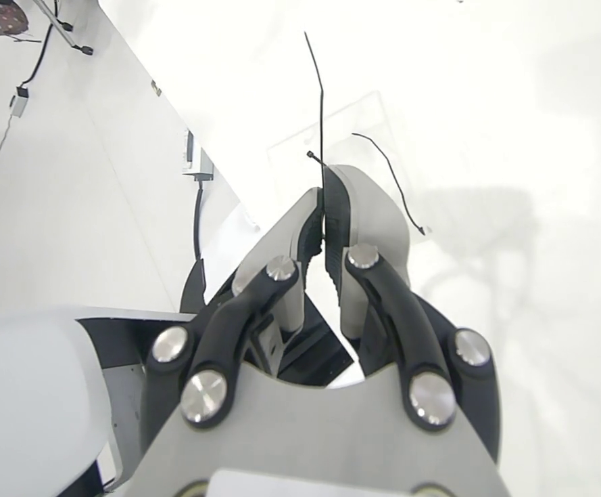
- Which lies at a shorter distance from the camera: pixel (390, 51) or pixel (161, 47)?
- pixel (390, 51)
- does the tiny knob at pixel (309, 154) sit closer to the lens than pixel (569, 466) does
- no
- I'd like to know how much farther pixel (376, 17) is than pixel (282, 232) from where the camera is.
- 8.8 cm
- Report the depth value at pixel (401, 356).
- 7.0 cm
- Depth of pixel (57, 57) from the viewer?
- 223.6 cm
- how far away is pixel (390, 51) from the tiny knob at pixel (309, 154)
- 9.9 cm
